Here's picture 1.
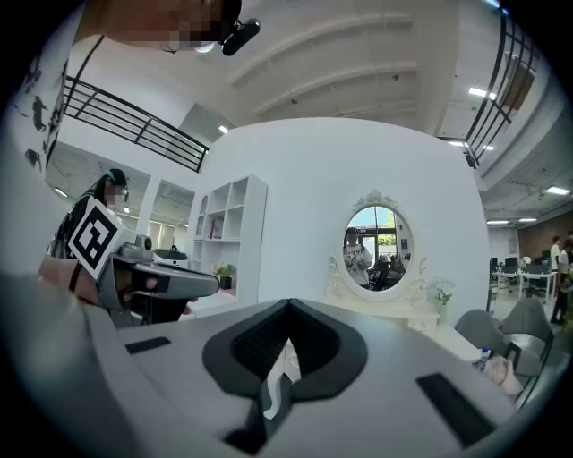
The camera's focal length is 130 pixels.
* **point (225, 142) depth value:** 229 cm
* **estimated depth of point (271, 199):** 135 cm
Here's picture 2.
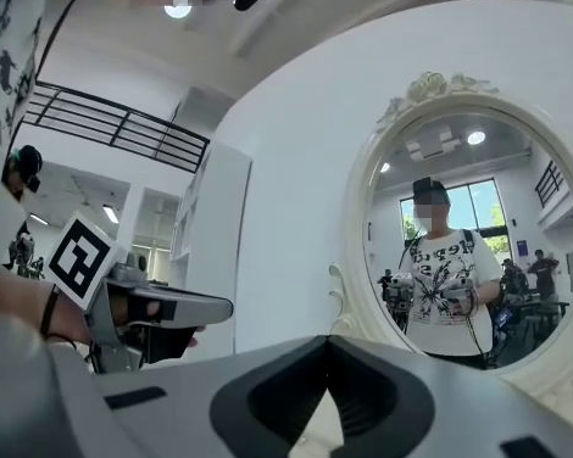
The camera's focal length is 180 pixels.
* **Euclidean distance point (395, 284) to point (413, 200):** 19 cm
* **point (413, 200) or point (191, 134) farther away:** point (191, 134)
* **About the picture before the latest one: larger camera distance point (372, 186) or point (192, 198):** point (192, 198)
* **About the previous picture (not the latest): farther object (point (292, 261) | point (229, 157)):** point (229, 157)
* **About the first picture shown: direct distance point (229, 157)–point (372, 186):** 218 cm
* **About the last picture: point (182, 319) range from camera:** 16 cm
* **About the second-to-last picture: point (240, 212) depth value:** 127 cm
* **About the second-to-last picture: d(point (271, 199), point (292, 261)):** 66 cm
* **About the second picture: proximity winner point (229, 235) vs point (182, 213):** point (229, 235)
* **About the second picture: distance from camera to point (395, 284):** 32 cm
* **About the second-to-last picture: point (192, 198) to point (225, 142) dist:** 152 cm
